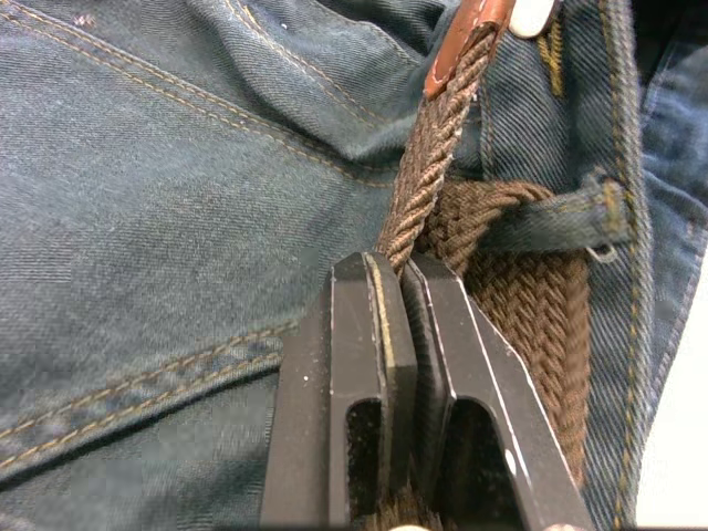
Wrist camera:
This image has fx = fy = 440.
The z-distance from the camera to the surface at (59, 304) is 11 centimetres.
The surface at (59, 304) lies at a distance from the surface at (559, 24) of about 15 centimetres.
The photo places the surface at (508, 289) at a depth of 10 centimetres.
The distance between the lens and the surface at (165, 207) is 13 centimetres.
The real-world distance between the surface at (508, 289) and the surface at (375, 185) is approximately 6 centimetres.
